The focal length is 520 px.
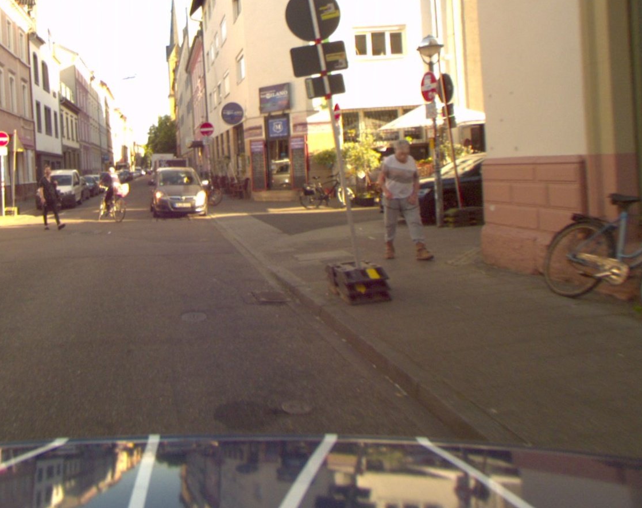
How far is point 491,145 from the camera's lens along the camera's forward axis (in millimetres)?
6883

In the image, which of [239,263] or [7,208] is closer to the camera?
[239,263]

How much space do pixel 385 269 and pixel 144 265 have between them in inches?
152

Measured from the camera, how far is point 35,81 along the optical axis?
98.9 feet

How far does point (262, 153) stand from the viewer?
20872 mm

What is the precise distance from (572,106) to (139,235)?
9.73 meters

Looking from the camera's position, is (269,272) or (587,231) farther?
(269,272)

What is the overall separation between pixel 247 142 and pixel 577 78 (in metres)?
17.6

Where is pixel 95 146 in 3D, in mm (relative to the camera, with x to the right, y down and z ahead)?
(-28029, -12982, 60141)

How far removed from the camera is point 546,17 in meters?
5.78

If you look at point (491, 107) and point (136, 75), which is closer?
point (491, 107)

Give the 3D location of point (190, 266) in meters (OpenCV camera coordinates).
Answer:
(-2.20, 0.26, 8.67)

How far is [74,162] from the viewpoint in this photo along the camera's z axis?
44517 millimetres

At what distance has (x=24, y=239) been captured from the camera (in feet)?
38.4

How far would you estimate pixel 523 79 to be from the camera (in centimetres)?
620

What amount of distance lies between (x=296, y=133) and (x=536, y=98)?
1465 cm

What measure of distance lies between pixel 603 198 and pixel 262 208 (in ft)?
45.6

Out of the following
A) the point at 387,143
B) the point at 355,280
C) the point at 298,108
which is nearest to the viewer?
the point at 355,280

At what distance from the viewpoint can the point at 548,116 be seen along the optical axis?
600 cm

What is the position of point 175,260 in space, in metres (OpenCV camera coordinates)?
(-2.64, 0.17, 9.28)

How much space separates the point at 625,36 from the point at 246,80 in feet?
58.2

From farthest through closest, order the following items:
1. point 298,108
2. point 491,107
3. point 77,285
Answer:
1. point 298,108
2. point 77,285
3. point 491,107

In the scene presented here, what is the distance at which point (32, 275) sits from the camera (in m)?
7.81
